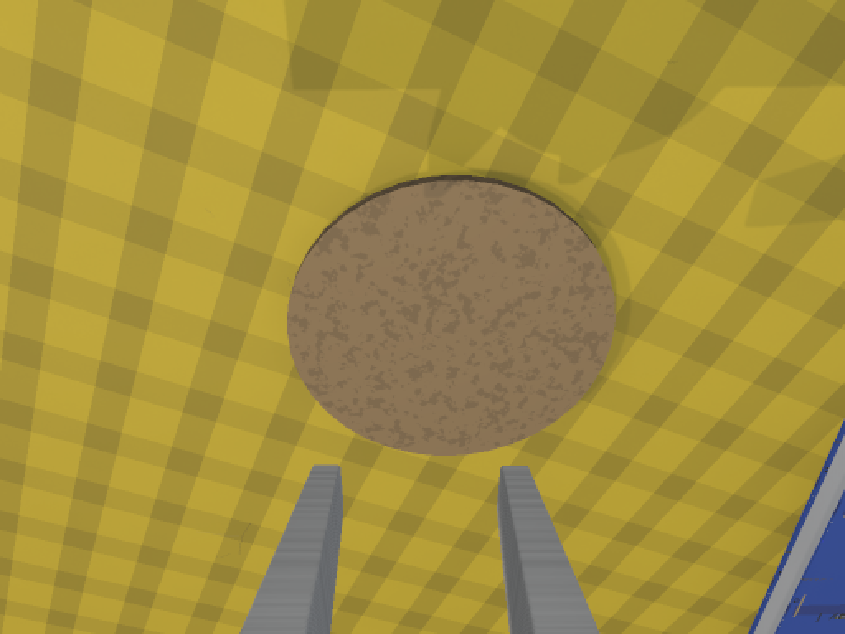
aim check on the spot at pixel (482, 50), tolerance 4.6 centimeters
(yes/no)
no
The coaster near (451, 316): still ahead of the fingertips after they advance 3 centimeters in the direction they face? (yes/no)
yes
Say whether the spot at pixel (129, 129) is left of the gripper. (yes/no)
yes
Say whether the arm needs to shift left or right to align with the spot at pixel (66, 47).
left
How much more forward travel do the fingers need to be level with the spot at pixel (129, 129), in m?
0.073
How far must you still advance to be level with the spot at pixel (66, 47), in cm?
7.3
